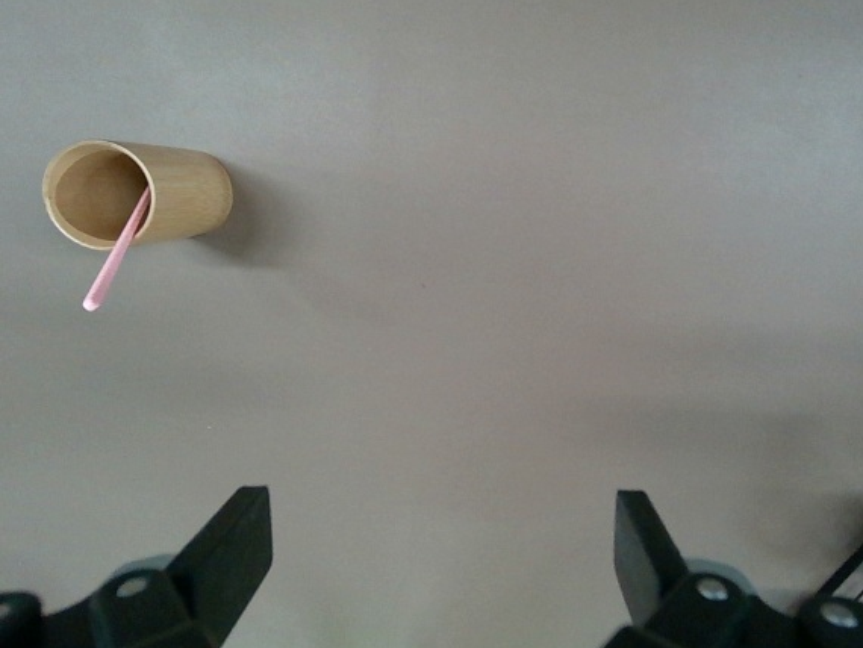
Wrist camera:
**Question:** If a marble started at the tan cup and rolled straight toward the right edge of the photo, would it cross the photo's centre line?
**Answer:** Yes

**Question:** In the camera's view, would moving the gripper a little to the left bring it sideways nearer to the tan cup?
**Answer:** Yes

